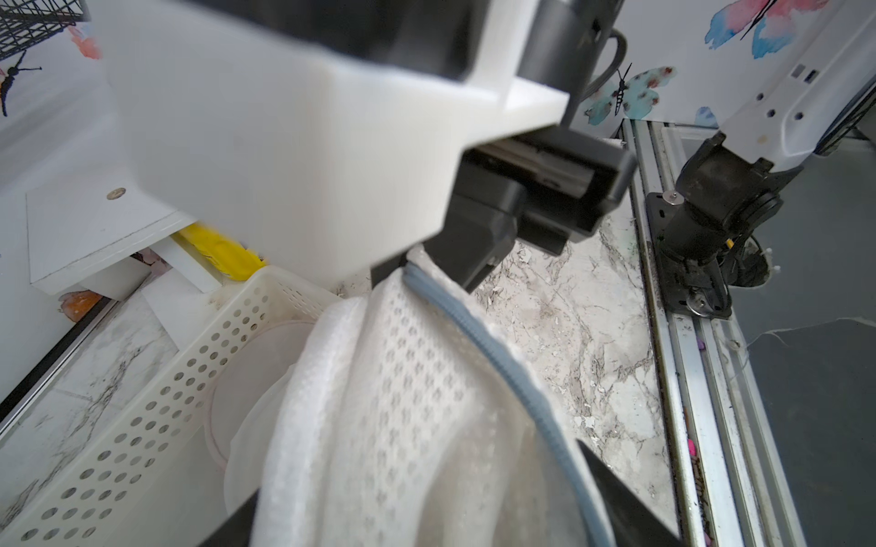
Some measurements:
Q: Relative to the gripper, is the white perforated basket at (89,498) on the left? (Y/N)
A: Y.
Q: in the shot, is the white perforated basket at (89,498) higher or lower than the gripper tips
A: Lower.
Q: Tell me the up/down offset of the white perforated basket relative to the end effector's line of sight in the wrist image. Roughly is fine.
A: Down: 187 mm.
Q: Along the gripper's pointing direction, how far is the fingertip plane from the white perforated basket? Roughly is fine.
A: 93 mm.
